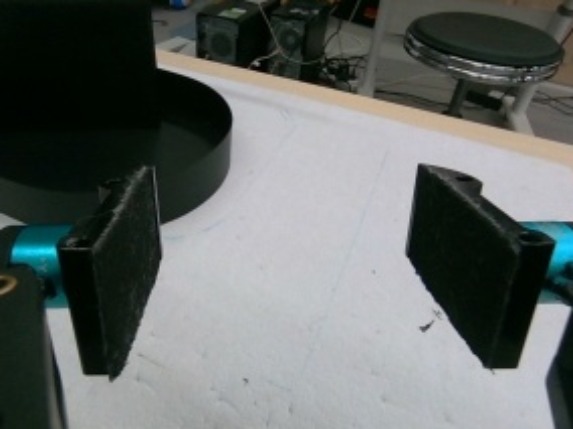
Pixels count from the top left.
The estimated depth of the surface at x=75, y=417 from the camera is 155 mm.
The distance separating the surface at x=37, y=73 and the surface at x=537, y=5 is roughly 1711 mm.
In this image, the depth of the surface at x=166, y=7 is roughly 2725 mm.
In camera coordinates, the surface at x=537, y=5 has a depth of 1530 mm.
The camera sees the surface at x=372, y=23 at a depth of 2595 mm.
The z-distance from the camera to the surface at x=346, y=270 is 228 mm.
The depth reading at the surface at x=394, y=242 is 249 mm.
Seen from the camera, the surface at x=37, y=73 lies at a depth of 272 mm.
